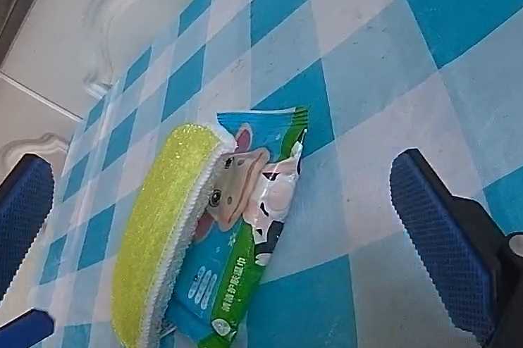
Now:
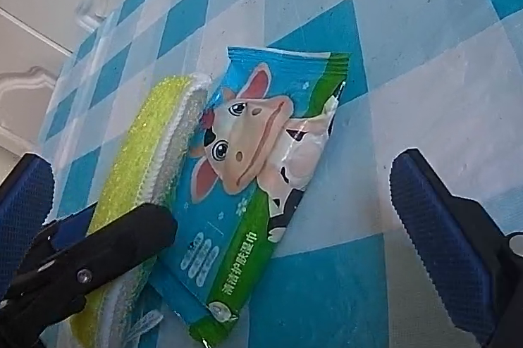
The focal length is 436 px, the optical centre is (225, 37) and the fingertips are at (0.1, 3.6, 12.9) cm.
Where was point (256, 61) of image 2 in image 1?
[240, 122]
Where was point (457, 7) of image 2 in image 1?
[406, 60]
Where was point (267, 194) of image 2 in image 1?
[251, 226]
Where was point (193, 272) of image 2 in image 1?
[198, 298]
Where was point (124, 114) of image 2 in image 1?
[134, 174]
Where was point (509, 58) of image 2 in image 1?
[446, 101]
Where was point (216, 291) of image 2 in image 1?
[216, 310]
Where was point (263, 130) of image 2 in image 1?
[246, 176]
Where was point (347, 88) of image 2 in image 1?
[310, 134]
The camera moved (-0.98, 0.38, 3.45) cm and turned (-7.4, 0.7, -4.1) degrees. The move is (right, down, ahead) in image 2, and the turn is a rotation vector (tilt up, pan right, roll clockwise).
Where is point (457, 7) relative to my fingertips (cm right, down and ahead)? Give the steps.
Match in image 1: (406, 60)
Lens distortion: too large to triangulate
Depth ≈ 14.3 cm
Right of the camera ≈ 8.5 cm
Down from the camera ≈ -1.1 cm
From the fingertips = (right, down, depth) - fingertips = (8.5, -1.1, 14.3) - (0.1, 3.6, 12.9) = (8.4, -4.7, 1.4) cm
If I closed now, would that point be between the fingertips? no
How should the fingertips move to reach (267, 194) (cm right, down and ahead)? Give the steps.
Match in image 1: (251, 226)
Lens distortion: noticeable, but triangulation still works here
Corrected for the turn = (251, 226) rotated by (7.4, -0.7, 4.1) degrees = (234, 163)
Parallax in x = 234 - 267 = -33 px
Pixels from centre = 234 - 225 = 9 px
Depth = (focal length * move right - pixels from centre * move ahead) / parallax = (436 * (-0.98) - 9 * 3.45) / (-33) = (-427.28 - 31.05) / (-33) = -458.33 / (-33) = 13.9 cm
Right of the camera ≈ 1.4 cm
Down from the camera ≈ 5.3 cm
From the fingertips = (right, down, depth) - fingertips = (1.4, 5.3, 13.9) - (0.1, 3.6, 12.9) = (1.3, 1.7, 1.0) cm
If I closed now, would that point be between the fingertips? no
